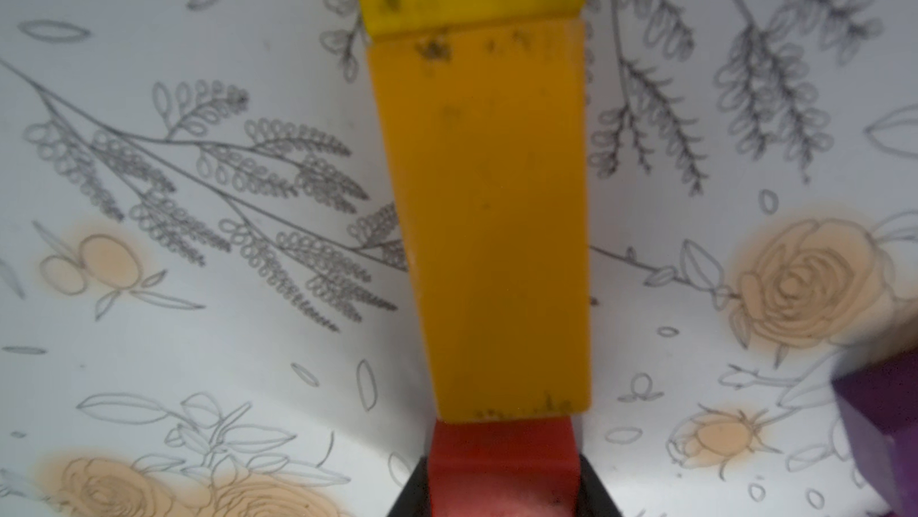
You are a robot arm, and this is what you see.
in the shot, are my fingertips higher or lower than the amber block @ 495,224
Lower

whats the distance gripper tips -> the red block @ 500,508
1.6cm

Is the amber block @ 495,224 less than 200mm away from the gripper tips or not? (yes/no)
Yes

